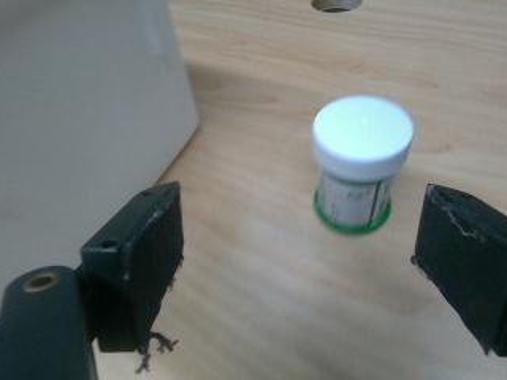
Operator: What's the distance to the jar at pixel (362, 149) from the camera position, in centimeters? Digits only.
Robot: 13.4
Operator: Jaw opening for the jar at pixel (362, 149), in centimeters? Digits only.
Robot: 3.3
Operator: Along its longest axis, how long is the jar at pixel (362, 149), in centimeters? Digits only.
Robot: 6.4
